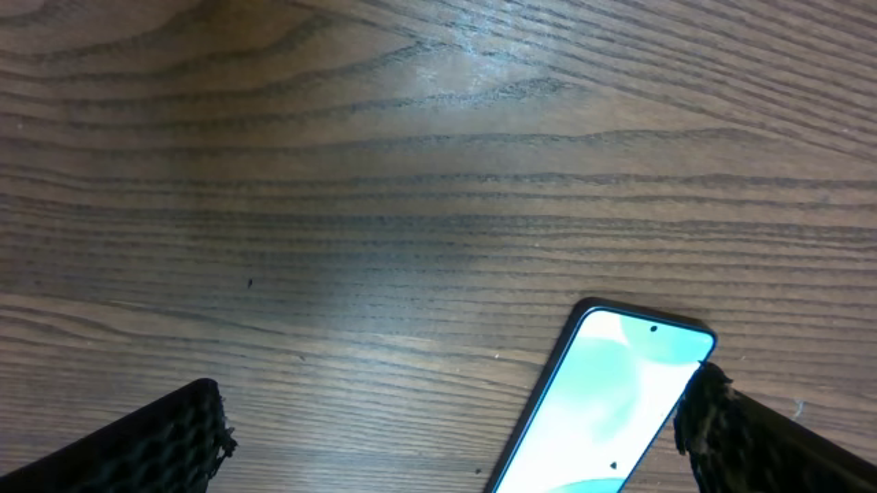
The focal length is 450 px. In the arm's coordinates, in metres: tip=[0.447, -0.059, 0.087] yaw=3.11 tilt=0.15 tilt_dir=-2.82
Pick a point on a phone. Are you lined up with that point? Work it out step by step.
Phone: pixel (632, 349)
Where the gripper would land: (404, 240)
Gap right in the image ≈ 0.107 m
Gap up in the image ≈ -0.057 m
Image right, in the arm's axes = (cos(yaw), sin(yaw)) = (cos(3.11), sin(3.11)) = (-1.000, 0.032)
Image up, in the arm's axes = (-sin(yaw), cos(yaw)) = (-0.032, -1.000)
Move = gap right × image right + gap up × image up = 0.107 × (-1.000, 0.032) + (-0.057) × (-0.032, -1.000) = (-0.105, 0.060) m
Goal = tip + move = (0.447, -0.059) + (-0.105, 0.060) = (0.342, 0.001) m
Length of the move = √((-0.105)² + 0.060²) = 0.121 m
Lined up (within 0.02 m)? 0.121 ≥ 0.02, so no
